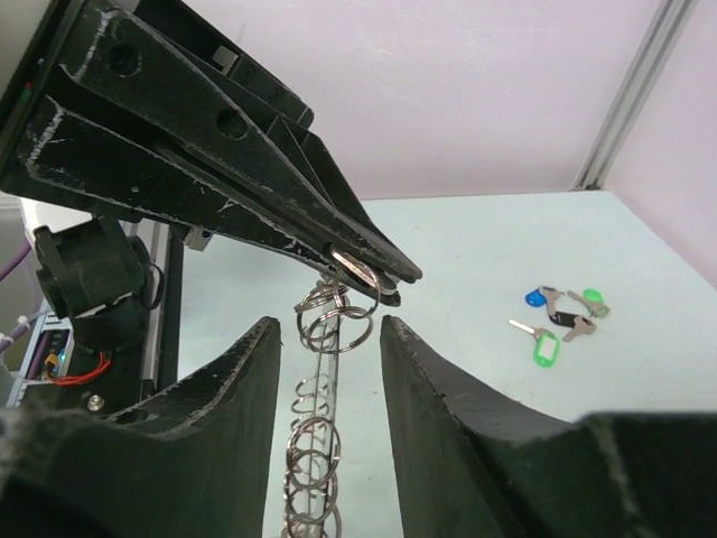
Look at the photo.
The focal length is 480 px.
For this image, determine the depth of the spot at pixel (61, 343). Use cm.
48.4 centimetres
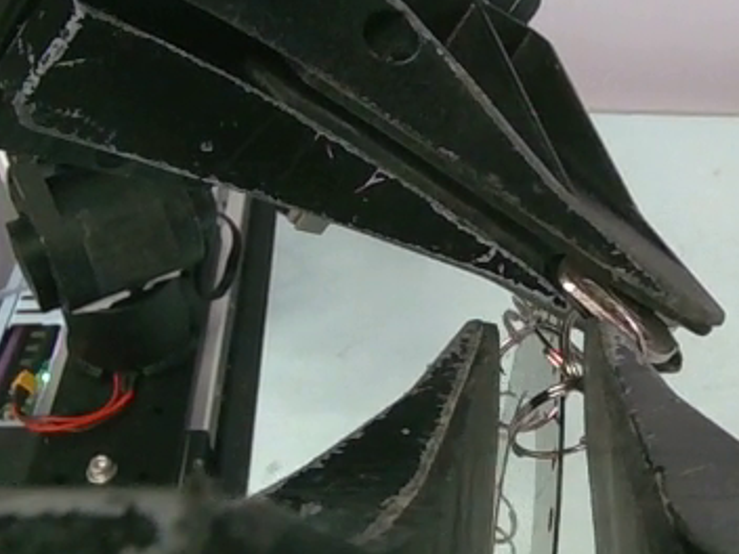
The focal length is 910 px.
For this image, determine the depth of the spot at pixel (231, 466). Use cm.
50.3 centimetres
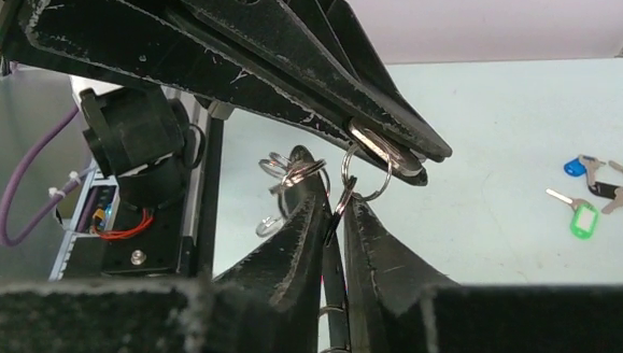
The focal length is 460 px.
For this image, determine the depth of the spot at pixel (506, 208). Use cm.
51.5 centimetres
